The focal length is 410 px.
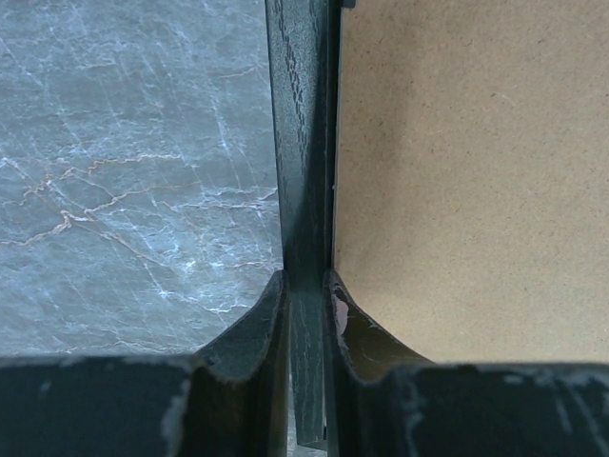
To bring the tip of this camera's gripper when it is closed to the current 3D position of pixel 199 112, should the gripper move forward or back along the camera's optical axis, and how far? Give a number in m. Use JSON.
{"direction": "back", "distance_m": 0.019}

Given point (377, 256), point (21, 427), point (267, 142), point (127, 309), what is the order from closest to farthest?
point (21, 427)
point (267, 142)
point (377, 256)
point (127, 309)

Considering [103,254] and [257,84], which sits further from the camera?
[103,254]

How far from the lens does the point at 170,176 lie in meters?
0.149

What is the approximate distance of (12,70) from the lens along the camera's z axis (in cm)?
13.5

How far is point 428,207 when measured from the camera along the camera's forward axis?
134 mm

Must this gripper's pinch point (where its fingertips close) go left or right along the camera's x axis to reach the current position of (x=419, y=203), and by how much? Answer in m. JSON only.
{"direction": "right", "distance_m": 0.036}

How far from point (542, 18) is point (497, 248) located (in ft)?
0.234

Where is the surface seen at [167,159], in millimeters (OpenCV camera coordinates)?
(-48, -24, 144)

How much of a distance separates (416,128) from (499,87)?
0.077 ft

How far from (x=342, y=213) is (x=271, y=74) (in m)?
0.052

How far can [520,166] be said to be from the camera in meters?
0.119

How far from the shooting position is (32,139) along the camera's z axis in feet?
0.498

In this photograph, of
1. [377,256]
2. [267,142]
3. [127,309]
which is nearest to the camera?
[267,142]

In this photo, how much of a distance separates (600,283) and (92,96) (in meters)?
0.181

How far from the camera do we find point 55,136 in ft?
0.488

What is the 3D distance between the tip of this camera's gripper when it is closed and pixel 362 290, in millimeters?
27

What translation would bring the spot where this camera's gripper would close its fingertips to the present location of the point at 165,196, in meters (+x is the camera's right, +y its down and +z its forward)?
(-0.054, -0.031, 0.006)

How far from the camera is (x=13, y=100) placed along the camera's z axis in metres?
0.142

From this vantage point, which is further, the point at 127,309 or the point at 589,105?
the point at 127,309

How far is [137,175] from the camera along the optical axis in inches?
5.99

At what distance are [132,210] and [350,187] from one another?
0.290ft

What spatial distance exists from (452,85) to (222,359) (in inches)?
3.52

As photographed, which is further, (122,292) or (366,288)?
(122,292)

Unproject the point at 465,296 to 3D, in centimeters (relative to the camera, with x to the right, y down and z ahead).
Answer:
(6.1, 2.6, 15.5)

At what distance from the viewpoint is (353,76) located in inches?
4.44

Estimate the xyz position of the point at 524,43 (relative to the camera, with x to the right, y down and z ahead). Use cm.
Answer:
(5.4, -4.5, 9.9)
